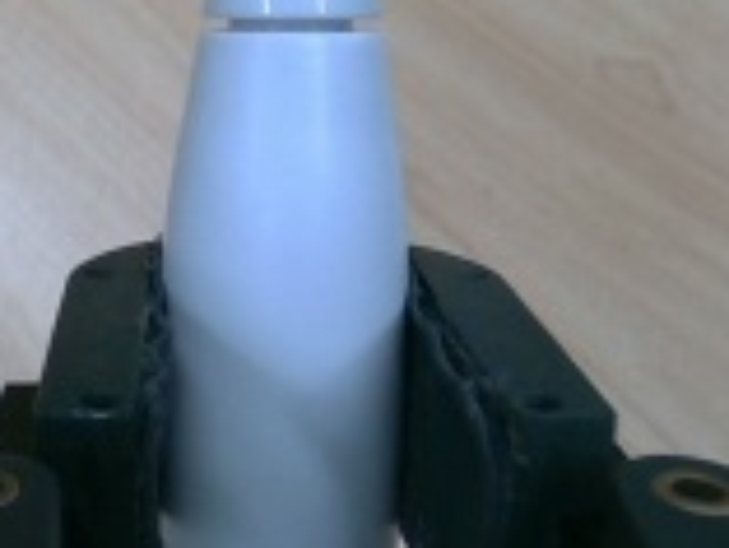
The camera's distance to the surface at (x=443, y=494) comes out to 3 inches.
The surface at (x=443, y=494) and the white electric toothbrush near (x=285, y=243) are 1 inch apart.
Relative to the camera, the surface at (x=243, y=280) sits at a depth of 3 inches.
